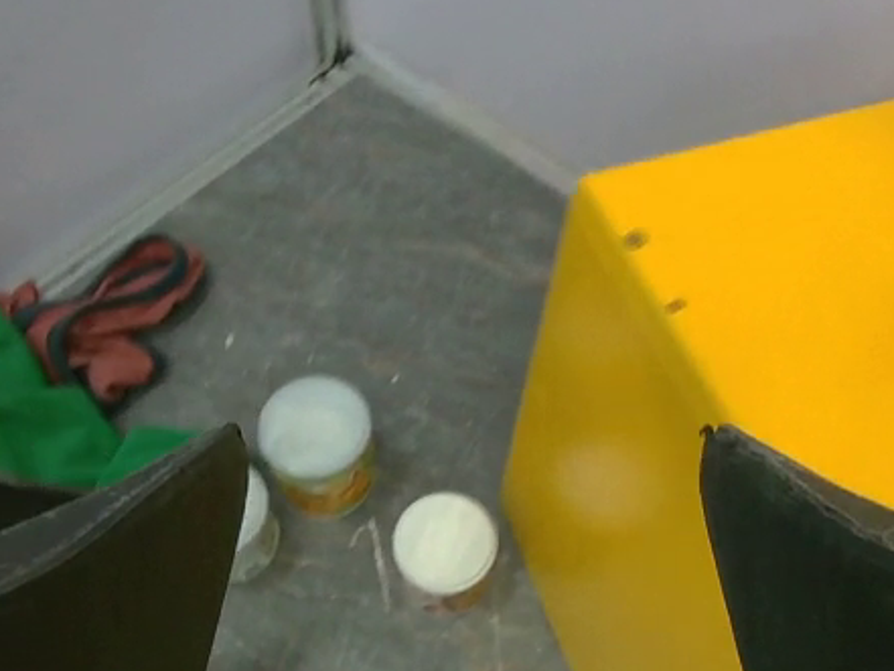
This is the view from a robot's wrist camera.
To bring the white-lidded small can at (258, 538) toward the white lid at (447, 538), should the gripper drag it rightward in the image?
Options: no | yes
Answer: yes
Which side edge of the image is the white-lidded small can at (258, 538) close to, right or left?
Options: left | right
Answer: left
